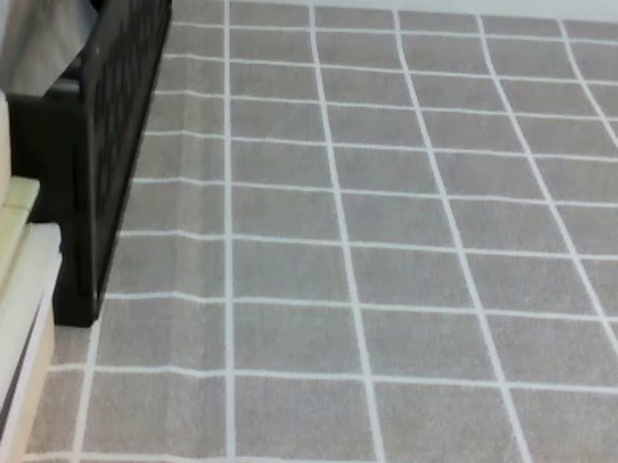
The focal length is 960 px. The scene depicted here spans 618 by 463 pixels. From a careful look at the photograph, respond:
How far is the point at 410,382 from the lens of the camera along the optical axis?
330 mm

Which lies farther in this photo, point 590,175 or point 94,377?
point 590,175

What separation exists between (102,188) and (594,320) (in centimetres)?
18.9

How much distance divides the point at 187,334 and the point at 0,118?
0.333ft

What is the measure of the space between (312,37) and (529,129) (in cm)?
12.6

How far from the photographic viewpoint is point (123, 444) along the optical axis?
291 millimetres

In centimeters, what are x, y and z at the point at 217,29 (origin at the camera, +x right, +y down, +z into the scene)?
(-4.8, -10.6, 51.5)

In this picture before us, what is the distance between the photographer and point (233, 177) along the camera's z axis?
1.352 ft

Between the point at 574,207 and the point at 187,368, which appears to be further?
the point at 574,207

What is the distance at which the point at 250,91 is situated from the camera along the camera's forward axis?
470 mm

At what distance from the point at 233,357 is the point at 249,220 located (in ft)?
0.257

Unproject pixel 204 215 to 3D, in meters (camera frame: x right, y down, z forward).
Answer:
(-0.042, -0.006, 0.388)

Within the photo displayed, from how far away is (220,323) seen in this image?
0.340 meters

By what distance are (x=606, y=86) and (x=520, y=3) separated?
78 mm

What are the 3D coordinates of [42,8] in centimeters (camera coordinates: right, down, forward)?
(-10.3, -8.6, 37.8)

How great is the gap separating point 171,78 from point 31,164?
7.39 inches

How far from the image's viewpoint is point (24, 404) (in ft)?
0.878

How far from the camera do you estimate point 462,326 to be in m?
0.356

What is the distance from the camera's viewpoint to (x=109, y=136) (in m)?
0.328

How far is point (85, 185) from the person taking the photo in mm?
297
